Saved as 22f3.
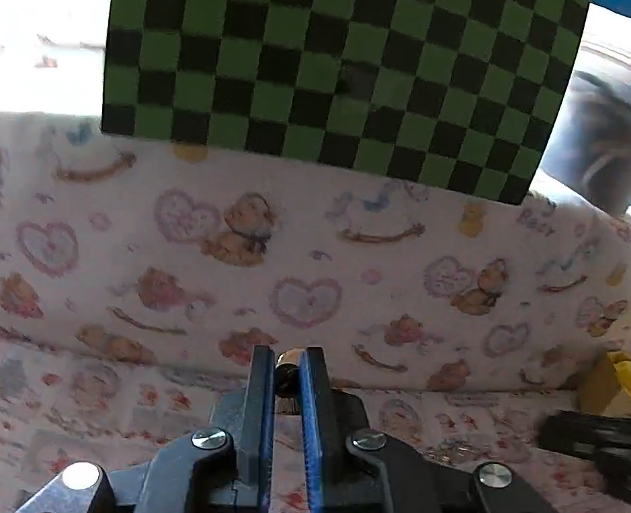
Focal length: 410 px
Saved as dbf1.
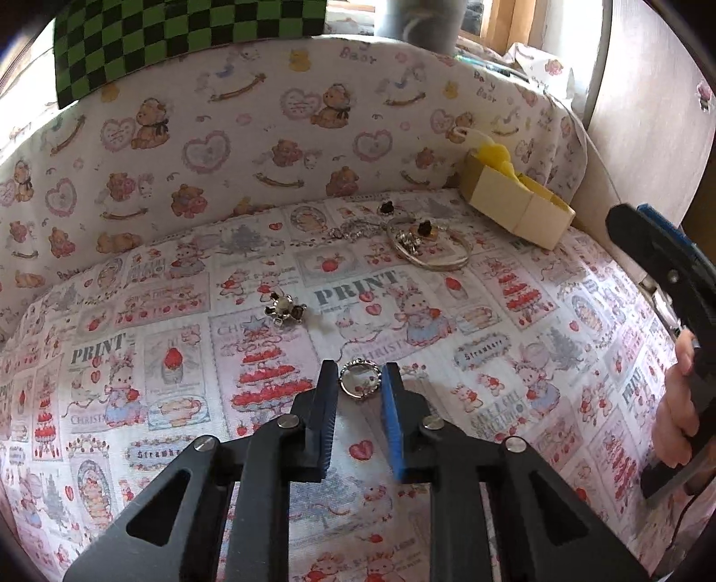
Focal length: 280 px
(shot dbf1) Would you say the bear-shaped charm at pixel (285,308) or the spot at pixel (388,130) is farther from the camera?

The spot at pixel (388,130).

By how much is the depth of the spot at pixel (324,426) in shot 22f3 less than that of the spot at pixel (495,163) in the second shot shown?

11.4 cm.

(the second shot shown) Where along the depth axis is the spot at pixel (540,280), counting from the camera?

18.7 cm.

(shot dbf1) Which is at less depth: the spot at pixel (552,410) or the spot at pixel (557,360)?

The spot at pixel (552,410).

